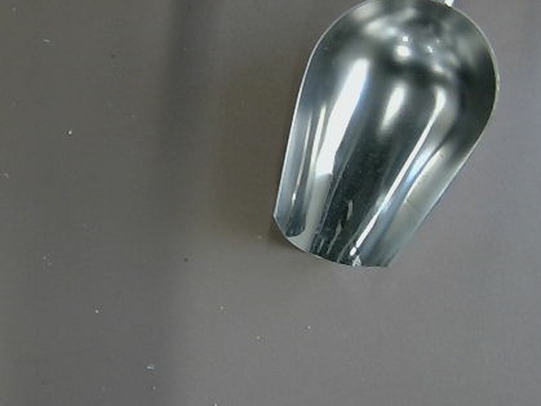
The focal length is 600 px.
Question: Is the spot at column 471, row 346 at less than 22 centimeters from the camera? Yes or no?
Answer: No.

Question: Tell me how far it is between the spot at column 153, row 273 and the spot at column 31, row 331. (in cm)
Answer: 7.4

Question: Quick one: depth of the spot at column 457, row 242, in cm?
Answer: 34.4

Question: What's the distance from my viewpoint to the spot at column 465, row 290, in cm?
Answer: 34.5

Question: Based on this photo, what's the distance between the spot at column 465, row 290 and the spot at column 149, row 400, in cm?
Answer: 18.8

